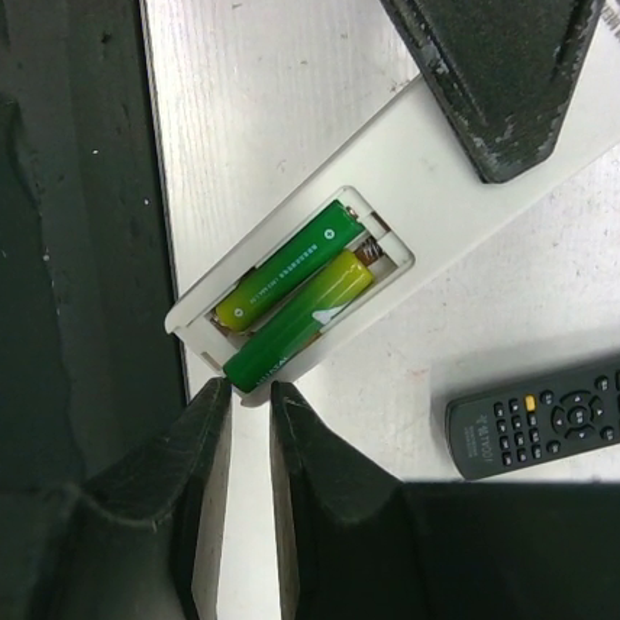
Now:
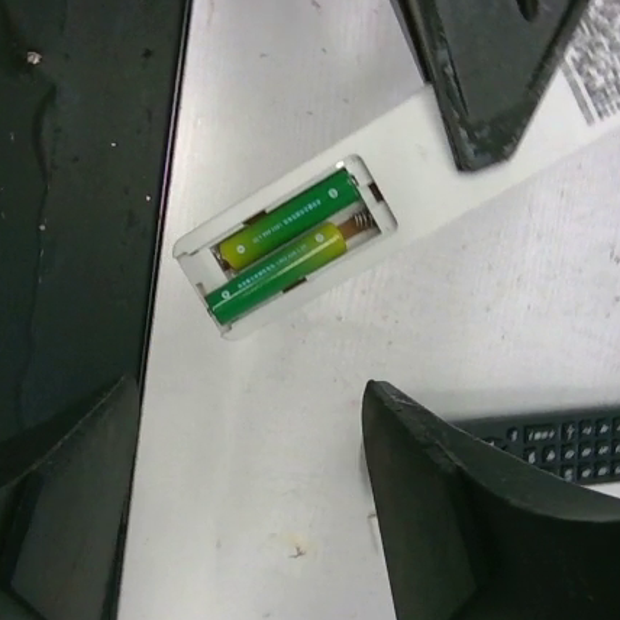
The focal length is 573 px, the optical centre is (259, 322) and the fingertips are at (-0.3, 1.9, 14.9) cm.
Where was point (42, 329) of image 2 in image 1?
[74, 359]
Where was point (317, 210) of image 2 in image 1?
[315, 256]
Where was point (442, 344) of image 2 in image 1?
[505, 293]
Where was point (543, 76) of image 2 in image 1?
[577, 43]
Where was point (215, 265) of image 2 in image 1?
[215, 333]
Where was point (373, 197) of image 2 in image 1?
[378, 227]
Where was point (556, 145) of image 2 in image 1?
[608, 124]
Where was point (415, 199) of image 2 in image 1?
[430, 224]
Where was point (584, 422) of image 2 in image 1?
out of view
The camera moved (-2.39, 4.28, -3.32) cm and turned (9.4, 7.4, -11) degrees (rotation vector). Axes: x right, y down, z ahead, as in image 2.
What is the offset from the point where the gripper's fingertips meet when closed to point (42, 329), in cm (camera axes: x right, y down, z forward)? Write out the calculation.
Match in image 1: (74, 359)
Lens distortion: small
With the camera's turn undone = (74, 359) rotated by (-9.4, -7.4, 11) degrees = (-30, 413)
Parallax in y = 413 - 329 = 84 px
Pixels from centre = 413 - 322 = 91 px
Depth = (focal length × move down - pixels from centre × move ahead) / parallax = (573 × 4.28 - 91 × (-3.32)) / 84 = (2452.44 - (-302.12)) / 84 = 2754.56 / 84 = 32.8 cm
Right of the camera = (x - centre x) × depth / focal length = (42 - 259) × 32.8 / 573 = -12.4 cm
Down from the camera = (y - centre y) × depth / focal length = (329 - 322) × 32.8 / 573 = 0.4 cm
From the fingertips = (right, down, depth) - fingertips = (-12.4, 0.4, 32.8) - (-0.3, 1.9, 14.9) = (-12.1, -1.5, 17.9) cm
If I closed now, would that point be between the fingertips? no
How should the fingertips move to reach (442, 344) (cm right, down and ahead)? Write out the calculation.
Match in image 1: (505, 293)
Lens distortion: small
With the camera's turn undone = (505, 293) rotated by (-9.4, -7.4, 11) degrees = (416, 425)
Parallax in y = 425 - 344 = 81 px
Pixels from centre = 425 - 322 = 103 px
Depth = (focal length × move down - pixels from centre × move ahead) / parallax = (573 × 4.28 - 103 × (-3.32)) / 81 = (2452.44 - (-341.96)) / 81 = 2794.4 / 81 = 34.5 cm
Right of the camera = (x - centre x) × depth / focal length = (442 - 259) × 34.5 / 573 = 11.0 cm
Down from the camera = (y - centre y) × depth / focal length = (344 - 322) × 34.5 / 573 = 1.3 cm
From the fingertips = (right, down, depth) - fingertips = (11.0, 1.3, 34.5) - (-0.3, 1.9, 14.9) = (11.3, -0.6, 19.6) cm
If I closed now, would that point be between the fingertips? no
